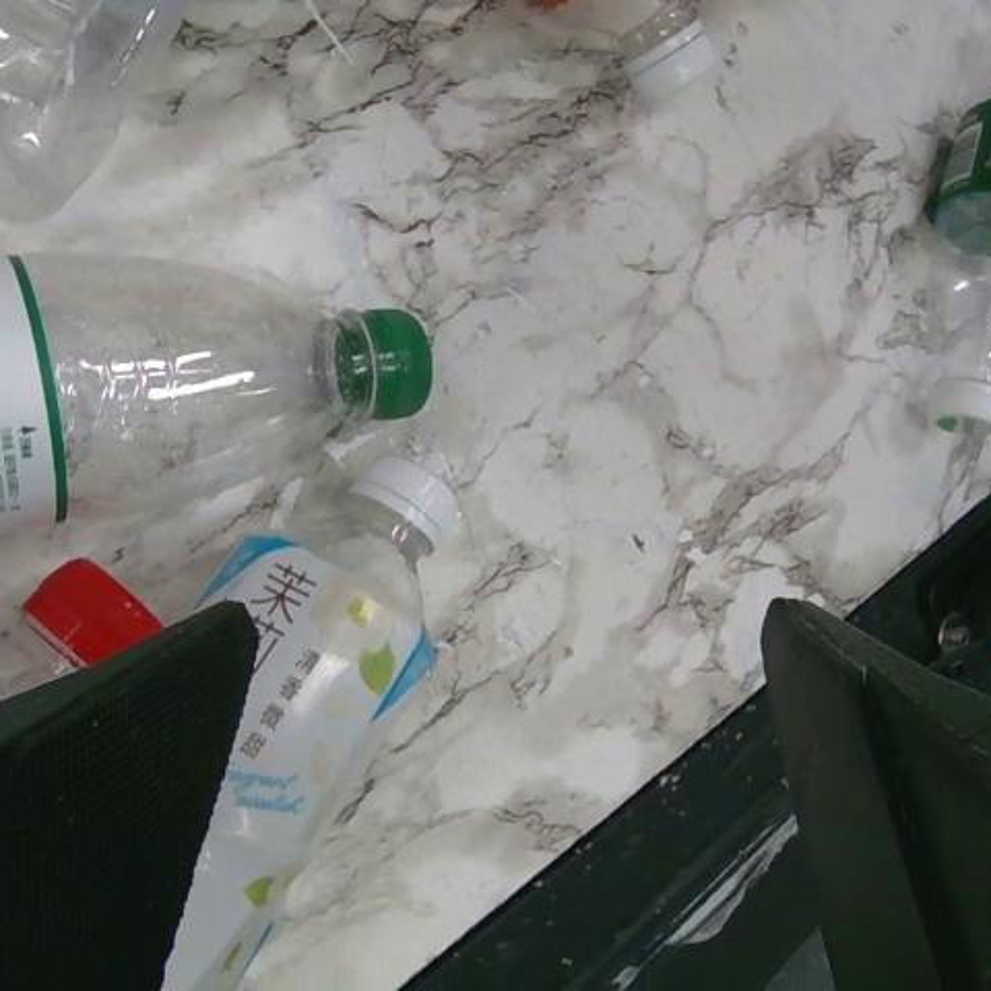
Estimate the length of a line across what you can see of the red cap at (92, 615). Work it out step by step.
True span ≈ 1.9 cm
Edges: (60, 650), (120, 585)
Span in pixels = √((120 − 60)² + (650 − 585)²) = 88 px
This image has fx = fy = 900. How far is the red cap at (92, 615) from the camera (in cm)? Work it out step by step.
Depth = focal length × true span ÷ span in pixels = 900 × 1.9 ÷ 88 = 19.4 cm
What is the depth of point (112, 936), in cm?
10.0
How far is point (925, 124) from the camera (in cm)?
47.2
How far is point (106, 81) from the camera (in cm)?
24.6
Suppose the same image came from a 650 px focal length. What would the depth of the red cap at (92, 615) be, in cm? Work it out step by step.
Depth = focal length × true span ÷ span in pixels = 650 × 1.9 ÷ 88 = 14.0 cm
